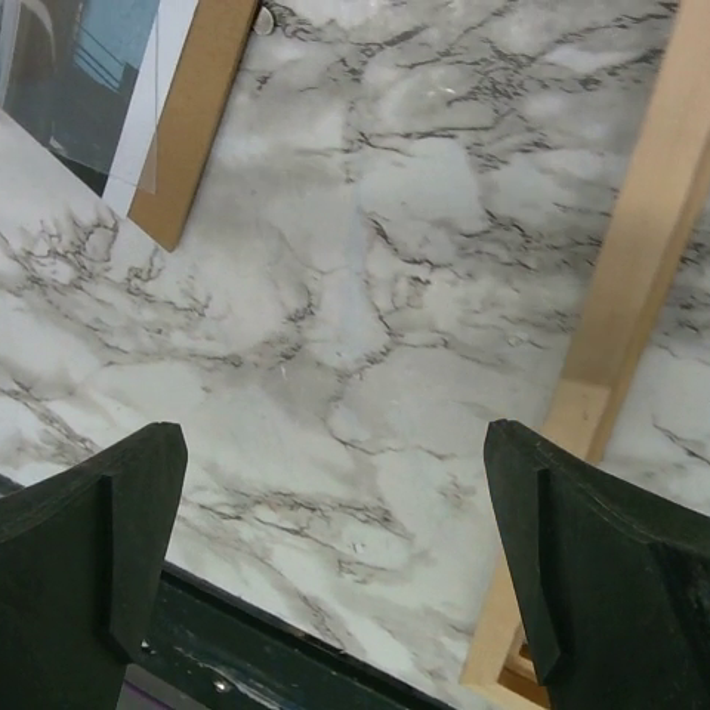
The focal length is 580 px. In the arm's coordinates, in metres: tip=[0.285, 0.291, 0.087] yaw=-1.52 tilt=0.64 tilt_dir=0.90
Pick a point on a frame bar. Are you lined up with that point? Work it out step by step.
Frame bar: pixel (653, 222)
Where the gripper would land if lowered straight down: (438, 333)
Offset right in the picture ~ 0.062 m
Offset up in the picture ~ 0.050 m
Picture right, in the arm's axes = (cos(yaw), sin(yaw)) = (cos(-1.52), sin(-1.52)) = (0.051, -0.999)
Picture up, in the arm's axes = (-sin(yaw), cos(yaw)) = (0.999, 0.051)
Move = offset right * picture right + offset up * picture up = 0.062 * (0.051, -0.999) + 0.050 * (0.999, 0.051) = (0.053, -0.059) m
Target = tip + move = (0.285, 0.291) + (0.053, -0.059) = (0.338, 0.232) m
Length of the move = sqrt(0.053**2 + (-0.059)**2) = 0.079 m
Lined up (within 0.02 m)? 0.079 >= 0.02, so no
